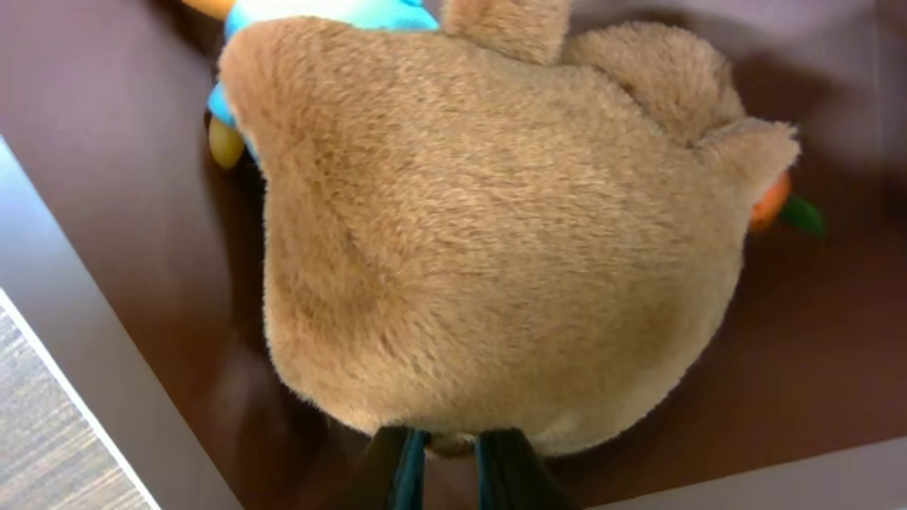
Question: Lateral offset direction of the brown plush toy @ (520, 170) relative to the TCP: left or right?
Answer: right

